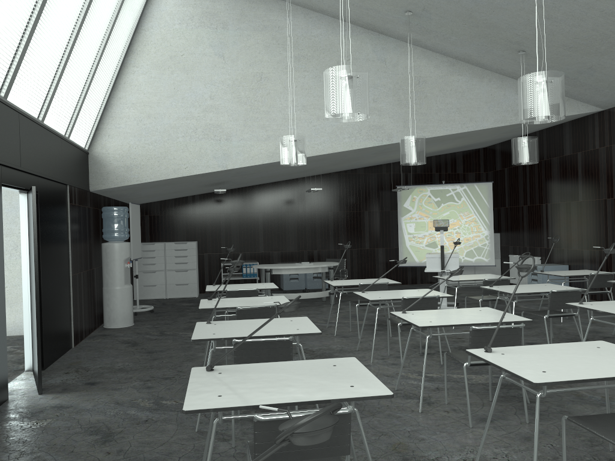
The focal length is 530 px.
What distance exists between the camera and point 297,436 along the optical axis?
3.31 feet

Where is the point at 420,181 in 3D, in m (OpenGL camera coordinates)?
(2.68, 1.16, -12.60)

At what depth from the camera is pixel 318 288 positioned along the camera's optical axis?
1159cm

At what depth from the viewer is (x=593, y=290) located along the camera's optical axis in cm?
750

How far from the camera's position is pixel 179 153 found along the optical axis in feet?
25.4

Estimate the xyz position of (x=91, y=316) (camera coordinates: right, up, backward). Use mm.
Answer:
(-3013, -1203, -7432)

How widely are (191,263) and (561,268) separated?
725 cm

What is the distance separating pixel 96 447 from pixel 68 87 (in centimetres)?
422

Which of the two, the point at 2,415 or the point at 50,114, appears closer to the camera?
the point at 2,415

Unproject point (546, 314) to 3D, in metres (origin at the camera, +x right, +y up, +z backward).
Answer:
(2.53, -0.89, -5.64)

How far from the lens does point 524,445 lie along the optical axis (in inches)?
132

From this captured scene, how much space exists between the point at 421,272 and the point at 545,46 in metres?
6.33

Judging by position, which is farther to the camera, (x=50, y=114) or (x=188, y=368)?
(x=50, y=114)

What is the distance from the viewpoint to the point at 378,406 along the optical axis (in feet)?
13.5

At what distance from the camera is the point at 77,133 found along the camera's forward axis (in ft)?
22.8

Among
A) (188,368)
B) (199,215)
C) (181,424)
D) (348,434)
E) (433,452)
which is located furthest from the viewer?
(199,215)

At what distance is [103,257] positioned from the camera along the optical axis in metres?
7.79

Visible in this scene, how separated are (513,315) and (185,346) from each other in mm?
3862

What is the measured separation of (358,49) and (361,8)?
2.30ft

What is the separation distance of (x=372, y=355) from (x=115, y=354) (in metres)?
2.93

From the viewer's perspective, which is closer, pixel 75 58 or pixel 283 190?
pixel 75 58

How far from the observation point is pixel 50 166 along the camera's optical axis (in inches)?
227

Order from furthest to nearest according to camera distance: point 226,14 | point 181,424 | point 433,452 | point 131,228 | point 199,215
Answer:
point 199,215 → point 131,228 → point 226,14 → point 181,424 → point 433,452
